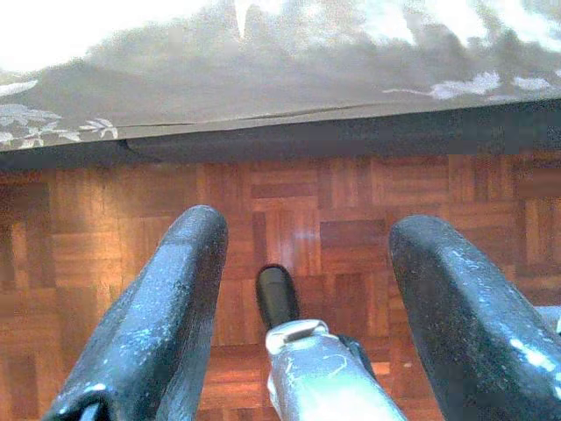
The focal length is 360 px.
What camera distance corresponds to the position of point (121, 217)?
70.0 centimetres

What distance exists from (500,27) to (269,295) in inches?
21.65

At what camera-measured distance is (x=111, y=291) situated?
70.4cm

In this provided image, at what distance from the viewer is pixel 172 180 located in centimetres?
69.8

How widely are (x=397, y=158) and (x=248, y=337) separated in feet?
1.525

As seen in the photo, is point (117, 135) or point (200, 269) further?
point (117, 135)

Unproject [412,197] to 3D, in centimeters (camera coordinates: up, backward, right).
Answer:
(2.4, -70.9, 26.3)

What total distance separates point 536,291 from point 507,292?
2.717 ft

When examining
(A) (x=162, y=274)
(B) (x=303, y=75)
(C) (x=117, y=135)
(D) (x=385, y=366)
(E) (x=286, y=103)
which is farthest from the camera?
(D) (x=385, y=366)

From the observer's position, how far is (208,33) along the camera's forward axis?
24.9 cm

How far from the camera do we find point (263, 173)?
70.2 centimetres

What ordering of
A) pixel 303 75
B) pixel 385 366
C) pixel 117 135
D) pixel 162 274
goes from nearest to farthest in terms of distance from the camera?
1. pixel 162 274
2. pixel 303 75
3. pixel 117 135
4. pixel 385 366

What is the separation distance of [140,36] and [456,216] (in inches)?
26.13

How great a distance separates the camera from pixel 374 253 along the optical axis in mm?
708

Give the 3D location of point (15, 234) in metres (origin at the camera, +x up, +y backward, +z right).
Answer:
(-0.050, -0.705, -0.532)

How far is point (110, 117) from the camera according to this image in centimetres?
32.1

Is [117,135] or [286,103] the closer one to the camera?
[286,103]

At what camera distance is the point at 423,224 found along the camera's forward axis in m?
0.091

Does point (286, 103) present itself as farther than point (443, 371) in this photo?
Yes

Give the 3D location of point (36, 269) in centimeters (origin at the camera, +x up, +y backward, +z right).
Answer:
(-12.0, -70.5, -49.0)

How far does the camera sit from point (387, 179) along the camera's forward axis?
70.5cm

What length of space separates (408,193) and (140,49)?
1.913 ft

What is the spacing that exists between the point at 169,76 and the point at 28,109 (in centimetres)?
13.2
